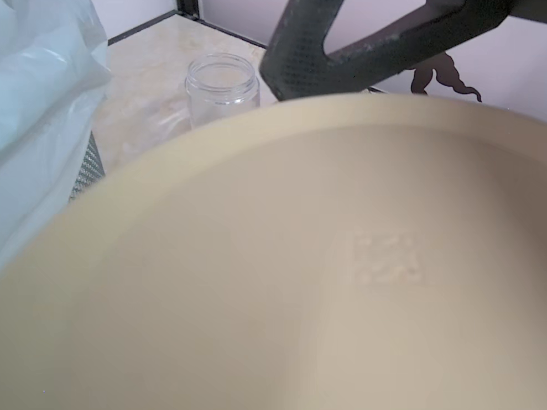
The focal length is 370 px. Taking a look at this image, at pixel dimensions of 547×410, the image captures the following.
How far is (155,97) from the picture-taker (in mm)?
575

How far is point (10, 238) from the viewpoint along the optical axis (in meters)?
0.113

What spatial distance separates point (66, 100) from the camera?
0.417 ft

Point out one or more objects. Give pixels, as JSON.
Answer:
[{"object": "lid", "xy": [359, 319]}]

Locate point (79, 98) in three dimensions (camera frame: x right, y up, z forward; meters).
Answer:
(-0.058, 0.032, 0.135)

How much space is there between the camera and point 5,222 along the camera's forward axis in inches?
4.33

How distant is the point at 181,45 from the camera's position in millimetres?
677

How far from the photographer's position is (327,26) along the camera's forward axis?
3.24 inches

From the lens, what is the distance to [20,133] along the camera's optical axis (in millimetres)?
109

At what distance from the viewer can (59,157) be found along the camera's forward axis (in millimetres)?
129
